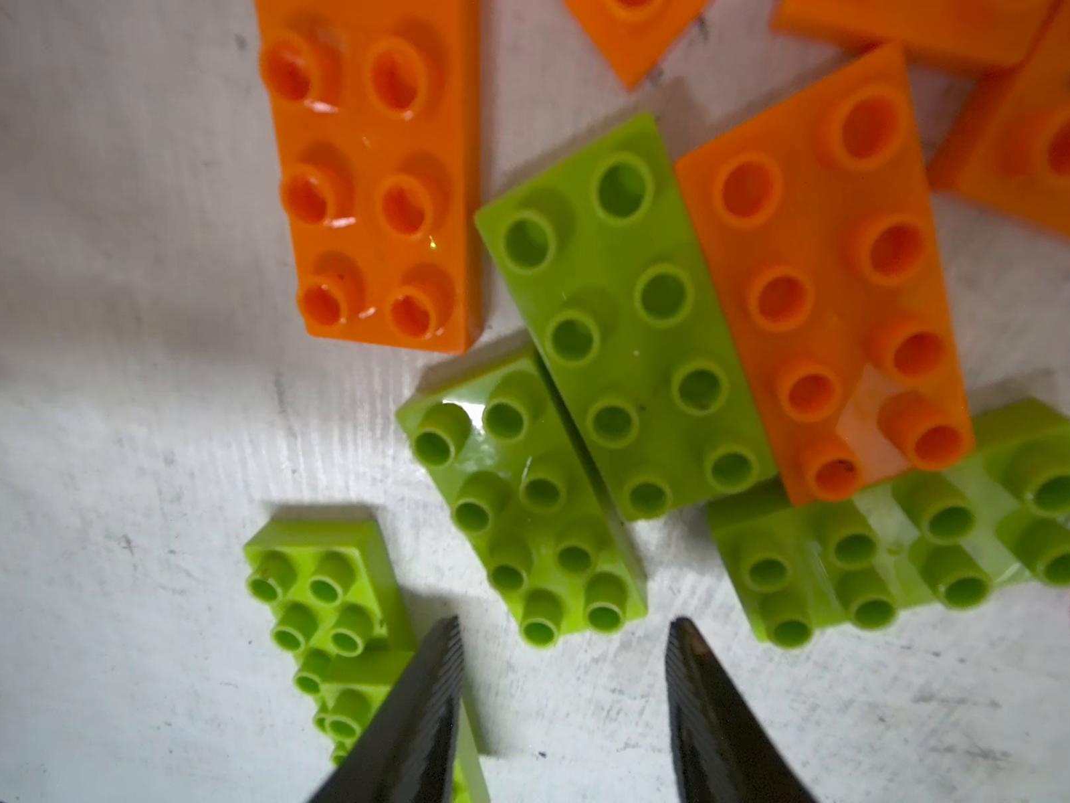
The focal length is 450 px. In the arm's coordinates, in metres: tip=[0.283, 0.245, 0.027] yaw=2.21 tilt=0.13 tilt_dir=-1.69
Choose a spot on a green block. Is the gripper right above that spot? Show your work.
Green block: pixel (321, 599)
Going straight down, the gripper lands at: (562, 625)
Error right in the picture ~ -0.060 m
Error up in the picture ~ -0.002 m
Picture right, in the arm's axes = (cos(yaw), sin(yaw)) = (cos(2.21), sin(2.21)) = (-0.597, 0.803)
Picture up, in the arm's axes = (-sin(yaw), cos(yaw)) = (-0.803, -0.597)
Move = error right * picture right + error up * picture up = -0.060 * (-0.597, 0.803) + (-0.002) * (-0.803, -0.597) = (0.037, -0.047) m
Goal = tip + move = (0.283, 0.245) + (0.037, -0.047) = (0.320, 0.198) m
Length of the move = sqrt(0.037**2 + (-0.047)**2) = 0.060 m
Lined up (within 0.02 m)? 0.060 >= 0.02, so no
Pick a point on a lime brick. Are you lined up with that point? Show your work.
Lime brick: pixel (529, 500)
Going straight down, the gripper lands at: (562, 625)
Error right in the picture ~ -0.007 m
Error up in the picture ~ 0.033 m
Picture right, in the arm's axes = (cos(yaw), sin(yaw)) = (cos(2.21), sin(2.21)) = (-0.597, 0.803)
Picture up, in the arm's axes = (-sin(yaw), cos(yaw)) = (-0.803, -0.597)
Move = error right * picture right + error up * picture up = -0.007 * (-0.597, 0.803) + 0.033 * (-0.803, -0.597) = (-0.022, -0.025) m
Goal = tip + move = (0.283, 0.245) + (-0.022, -0.025) = (0.261, 0.220) m
Length of the move = sqrt((-0.022)**2 + (-0.025)**2) = 0.033 m
Lined up (within 0.02 m)? 0.033 >= 0.02, so no
